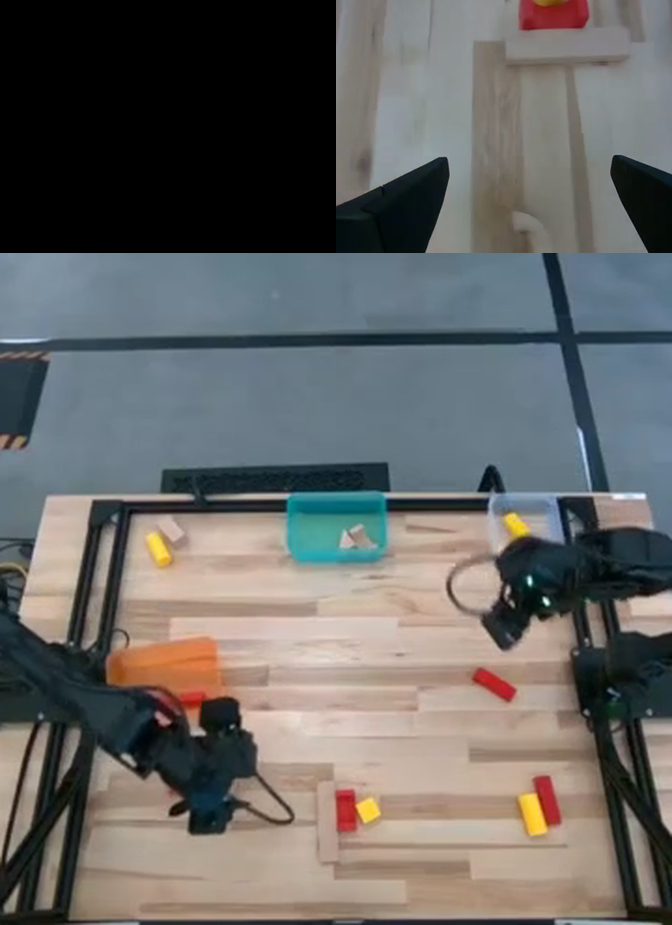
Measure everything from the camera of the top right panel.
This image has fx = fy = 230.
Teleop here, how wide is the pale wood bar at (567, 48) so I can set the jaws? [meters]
The pale wood bar at (567, 48): about 0.031 meters.
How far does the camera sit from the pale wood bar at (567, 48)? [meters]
Approximately 0.220 meters.
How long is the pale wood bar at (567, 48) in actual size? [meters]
Probably 0.123 meters.
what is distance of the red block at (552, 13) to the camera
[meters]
Around 0.217 meters.
